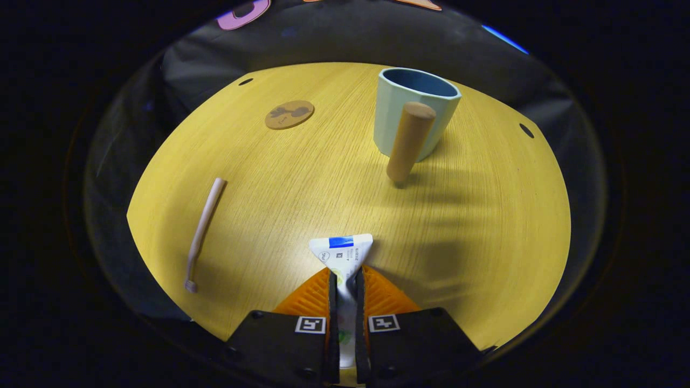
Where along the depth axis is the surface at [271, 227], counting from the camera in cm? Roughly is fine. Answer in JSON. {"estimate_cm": 16}
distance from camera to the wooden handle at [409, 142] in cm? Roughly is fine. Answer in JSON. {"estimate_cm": 11}
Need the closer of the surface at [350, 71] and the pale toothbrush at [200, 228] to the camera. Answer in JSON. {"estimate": "pale toothbrush at [200, 228]"}
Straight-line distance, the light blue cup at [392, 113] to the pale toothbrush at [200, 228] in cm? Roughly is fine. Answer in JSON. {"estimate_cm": 26}
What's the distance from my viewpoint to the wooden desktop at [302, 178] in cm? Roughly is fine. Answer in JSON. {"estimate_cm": 18}
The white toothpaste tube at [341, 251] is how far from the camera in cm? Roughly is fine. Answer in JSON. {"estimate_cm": 13}
